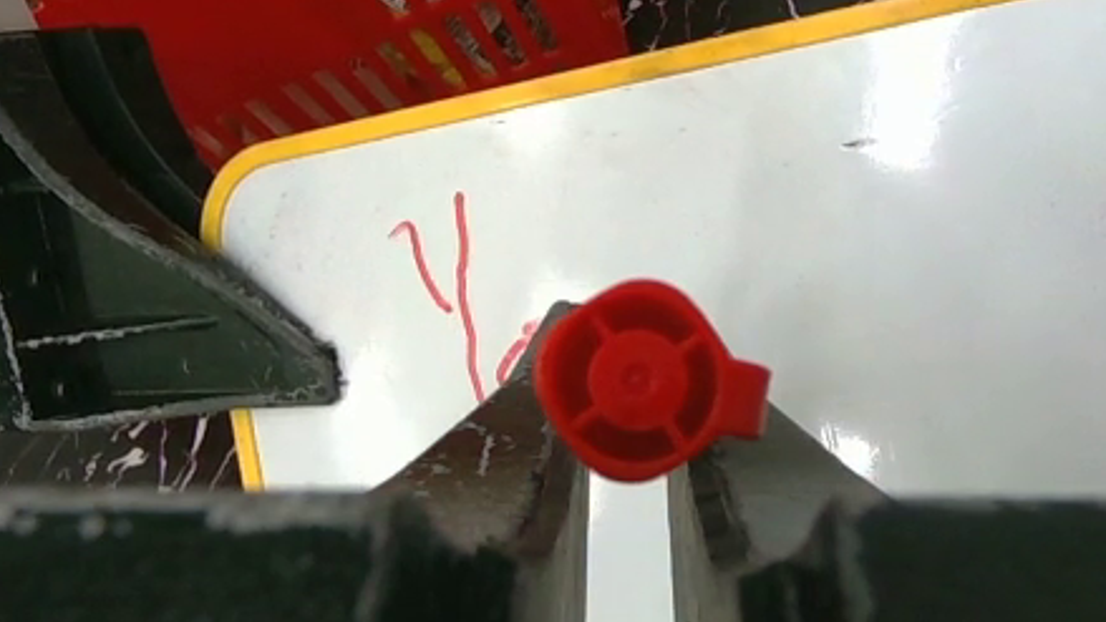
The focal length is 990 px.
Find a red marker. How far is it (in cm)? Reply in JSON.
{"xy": [633, 378], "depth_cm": 8.5}
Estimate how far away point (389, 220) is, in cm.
24.4
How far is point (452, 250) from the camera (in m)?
0.238
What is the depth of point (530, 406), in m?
0.103
